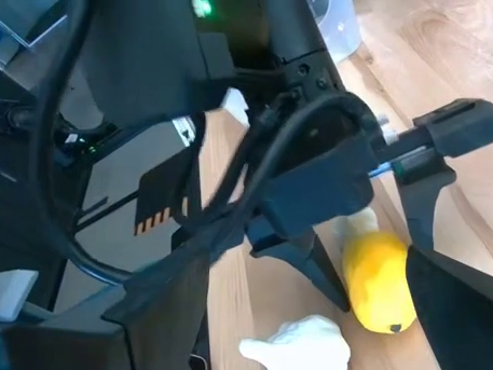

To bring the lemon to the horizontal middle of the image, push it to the left.
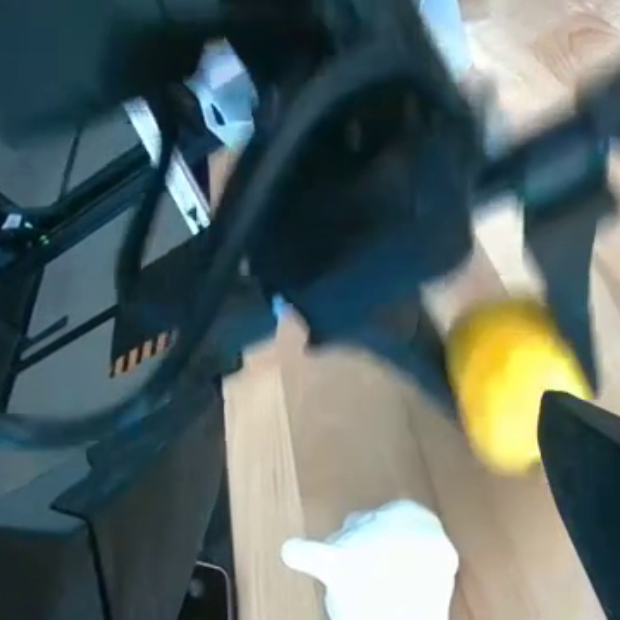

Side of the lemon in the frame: right.
